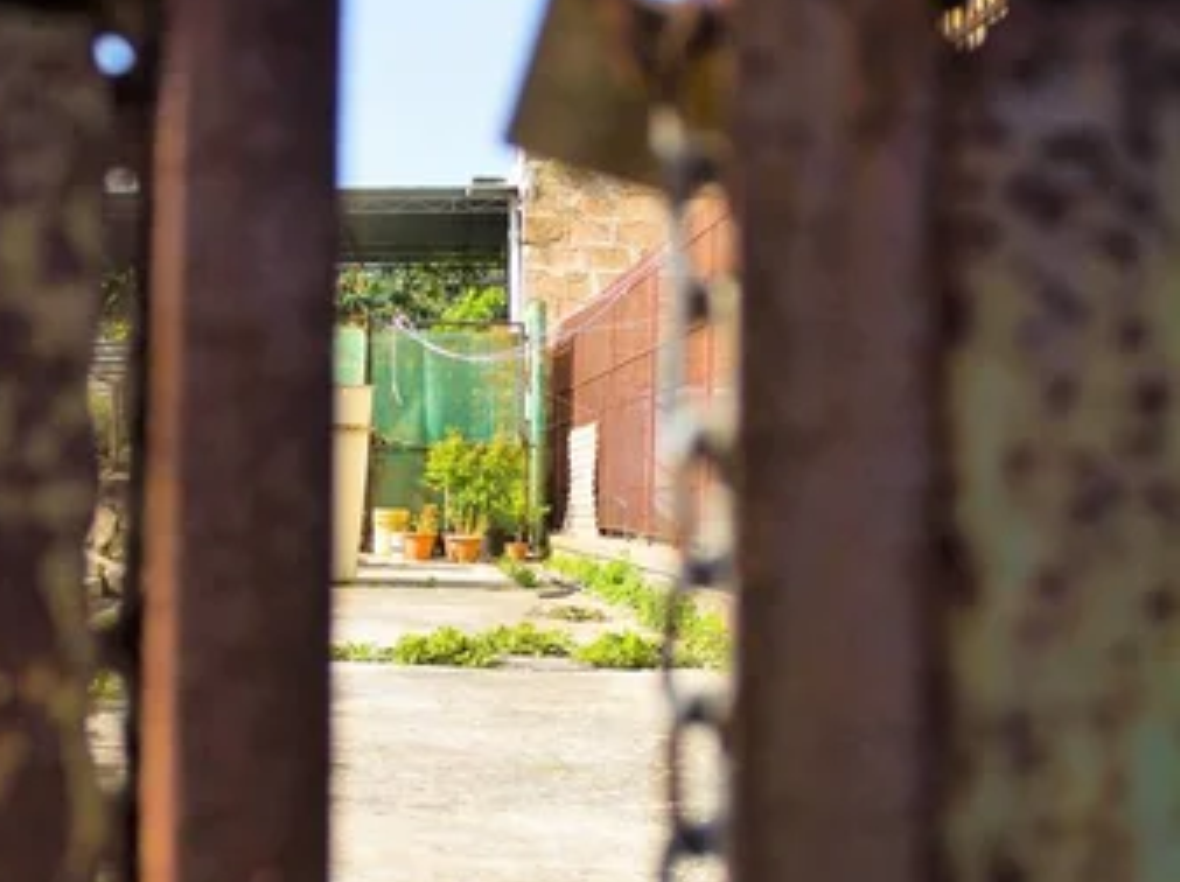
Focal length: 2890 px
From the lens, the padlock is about 732 mm away.
